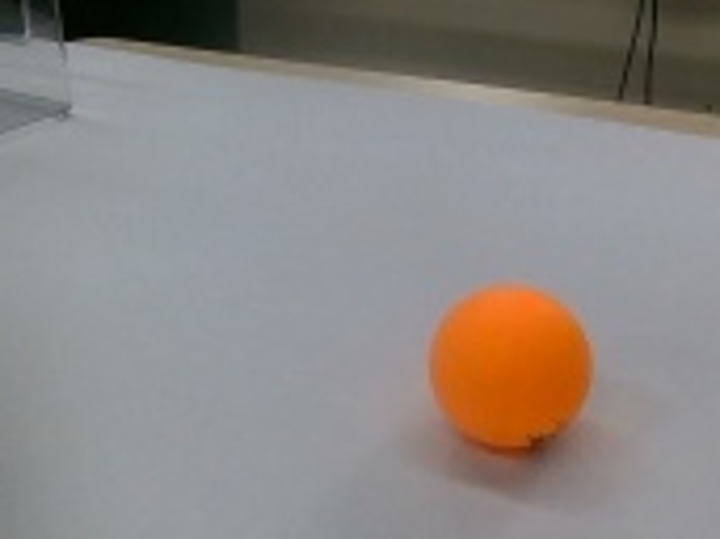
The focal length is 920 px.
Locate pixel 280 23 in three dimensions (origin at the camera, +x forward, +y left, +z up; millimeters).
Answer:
(1874, 167, 505)

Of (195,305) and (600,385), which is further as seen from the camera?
(195,305)

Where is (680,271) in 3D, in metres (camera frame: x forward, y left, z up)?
(0.319, -0.109, -0.001)

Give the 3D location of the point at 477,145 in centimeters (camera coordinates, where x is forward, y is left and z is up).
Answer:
(43.6, -5.5, 5.8)

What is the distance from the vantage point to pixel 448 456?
0.759ft

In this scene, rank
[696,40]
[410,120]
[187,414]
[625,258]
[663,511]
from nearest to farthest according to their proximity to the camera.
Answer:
[663,511] → [187,414] → [625,258] → [410,120] → [696,40]

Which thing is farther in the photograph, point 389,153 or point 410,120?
point 410,120

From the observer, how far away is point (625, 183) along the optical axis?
38.9 centimetres

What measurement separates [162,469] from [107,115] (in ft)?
1.019

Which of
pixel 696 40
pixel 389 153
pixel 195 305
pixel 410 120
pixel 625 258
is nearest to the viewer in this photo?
pixel 195 305

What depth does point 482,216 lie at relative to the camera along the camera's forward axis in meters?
0.364

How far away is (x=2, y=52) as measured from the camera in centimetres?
44.5

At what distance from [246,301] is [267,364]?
0.135ft

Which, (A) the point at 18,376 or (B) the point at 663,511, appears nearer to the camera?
(B) the point at 663,511

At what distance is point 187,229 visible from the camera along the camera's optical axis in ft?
1.178

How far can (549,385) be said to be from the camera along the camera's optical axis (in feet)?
0.699

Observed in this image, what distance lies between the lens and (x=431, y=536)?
20.6cm

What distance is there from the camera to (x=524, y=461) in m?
0.230

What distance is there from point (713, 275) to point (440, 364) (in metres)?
0.137

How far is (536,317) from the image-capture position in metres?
0.217

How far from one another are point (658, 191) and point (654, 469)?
182 millimetres

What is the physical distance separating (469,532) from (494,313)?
5.1 centimetres

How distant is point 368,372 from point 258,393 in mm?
33
